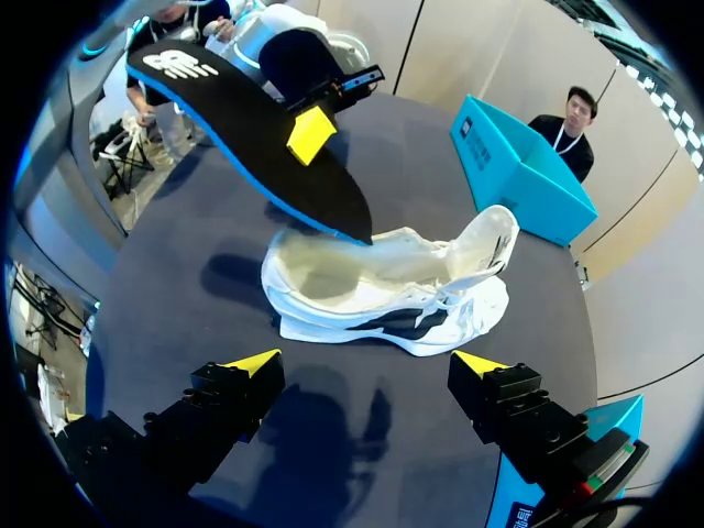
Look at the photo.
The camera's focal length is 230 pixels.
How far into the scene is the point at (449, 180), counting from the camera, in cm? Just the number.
43.9

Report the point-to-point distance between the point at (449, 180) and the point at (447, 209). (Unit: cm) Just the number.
9.6

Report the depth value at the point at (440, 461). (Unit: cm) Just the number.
19.4

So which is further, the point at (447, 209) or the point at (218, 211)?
point at (447, 209)

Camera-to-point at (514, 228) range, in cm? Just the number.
14.3

